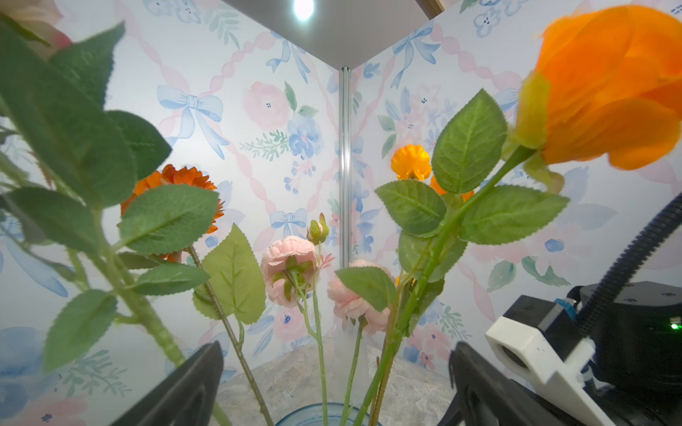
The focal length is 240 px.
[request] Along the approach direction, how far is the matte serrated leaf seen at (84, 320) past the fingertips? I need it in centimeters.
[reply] About 1.4 cm, forward only.
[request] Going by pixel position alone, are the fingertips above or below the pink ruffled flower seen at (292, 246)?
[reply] The fingertips appear below the pink ruffled flower seen at (292, 246) in the picture.
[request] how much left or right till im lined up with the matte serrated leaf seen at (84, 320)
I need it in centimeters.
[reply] For the matte serrated leaf seen at (84, 320): 10.8 cm left.
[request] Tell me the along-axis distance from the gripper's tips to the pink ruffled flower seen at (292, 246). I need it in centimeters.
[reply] I'd say 16.3 cm.
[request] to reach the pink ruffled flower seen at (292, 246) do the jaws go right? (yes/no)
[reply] No
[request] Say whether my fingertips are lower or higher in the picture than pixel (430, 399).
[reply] In the picture, the fingertips appear higher than pixel (430, 399).
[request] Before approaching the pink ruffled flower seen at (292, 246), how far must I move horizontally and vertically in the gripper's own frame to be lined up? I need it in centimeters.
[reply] The alignment correction needed for the pink ruffled flower seen at (292, 246) in the tool frame is 4.5 cm left and 5.7 cm down.
